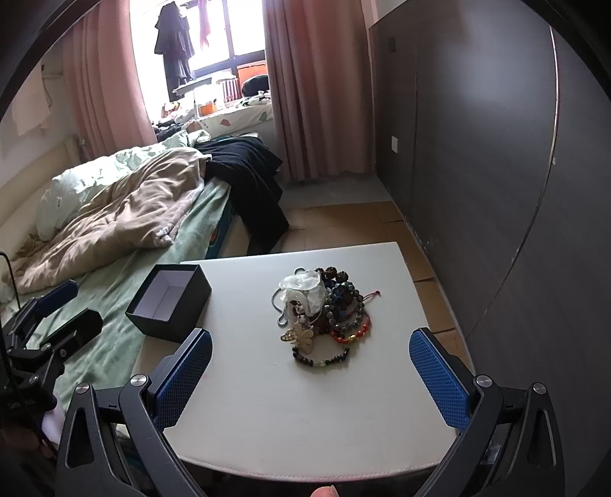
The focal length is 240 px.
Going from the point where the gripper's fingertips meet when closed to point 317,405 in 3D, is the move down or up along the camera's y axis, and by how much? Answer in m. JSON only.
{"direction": "down", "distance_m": 0.123}

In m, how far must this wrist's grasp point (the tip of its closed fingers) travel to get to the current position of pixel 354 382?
0.162

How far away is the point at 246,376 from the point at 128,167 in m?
1.502

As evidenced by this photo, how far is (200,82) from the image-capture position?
1.261 metres

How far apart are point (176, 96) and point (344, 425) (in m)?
2.462

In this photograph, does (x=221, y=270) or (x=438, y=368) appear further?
(x=221, y=270)

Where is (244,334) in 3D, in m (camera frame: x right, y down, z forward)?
(-0.090, 0.100, 0.313)

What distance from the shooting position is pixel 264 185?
1053 mm

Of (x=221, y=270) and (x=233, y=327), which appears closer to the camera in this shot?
(x=233, y=327)

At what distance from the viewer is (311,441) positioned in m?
0.199

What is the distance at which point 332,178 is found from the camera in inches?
66.70

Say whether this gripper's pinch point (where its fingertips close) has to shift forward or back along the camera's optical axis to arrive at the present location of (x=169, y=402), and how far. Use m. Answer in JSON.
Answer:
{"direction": "back", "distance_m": 0.067}

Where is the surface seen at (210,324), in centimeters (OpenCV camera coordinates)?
(-15.1, 9.3, 32.8)

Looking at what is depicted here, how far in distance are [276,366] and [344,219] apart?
1.107 meters

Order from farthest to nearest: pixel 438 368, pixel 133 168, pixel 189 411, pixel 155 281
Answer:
pixel 133 168
pixel 155 281
pixel 189 411
pixel 438 368

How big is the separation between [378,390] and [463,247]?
0.654 m

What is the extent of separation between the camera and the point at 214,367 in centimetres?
27.4

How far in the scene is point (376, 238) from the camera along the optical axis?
113.1 centimetres

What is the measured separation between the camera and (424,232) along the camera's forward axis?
99.3cm

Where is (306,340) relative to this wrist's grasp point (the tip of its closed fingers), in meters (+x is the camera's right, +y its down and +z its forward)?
(-0.005, 0.060, 0.156)

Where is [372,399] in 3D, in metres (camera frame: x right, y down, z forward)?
(0.072, 0.153, 0.226)

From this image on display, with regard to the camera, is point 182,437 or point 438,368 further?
point 182,437

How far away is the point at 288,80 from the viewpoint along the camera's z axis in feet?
3.741

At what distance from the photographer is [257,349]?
293 millimetres

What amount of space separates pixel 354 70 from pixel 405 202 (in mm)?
914

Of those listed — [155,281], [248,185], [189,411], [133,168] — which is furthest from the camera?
[133,168]

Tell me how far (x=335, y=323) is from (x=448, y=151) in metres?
0.754
